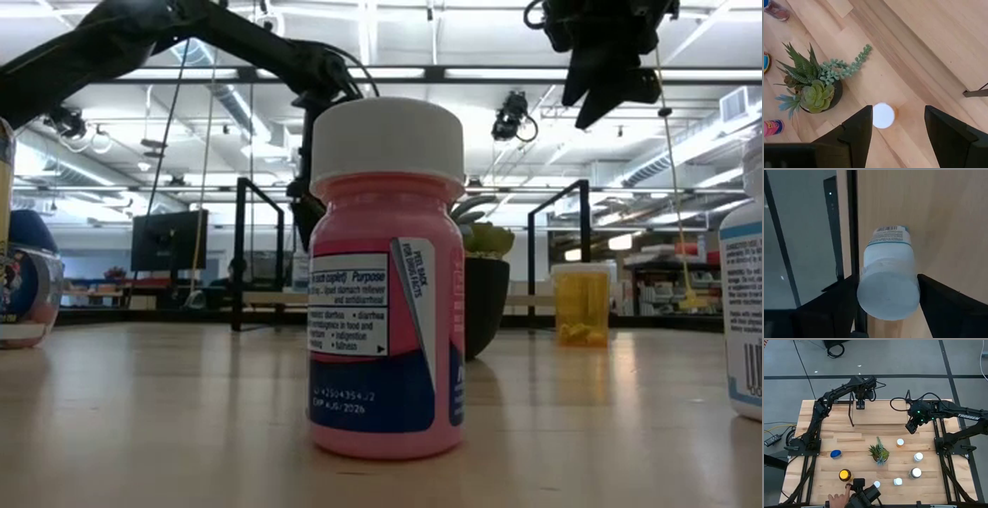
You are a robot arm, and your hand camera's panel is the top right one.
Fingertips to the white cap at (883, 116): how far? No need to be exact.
16 cm
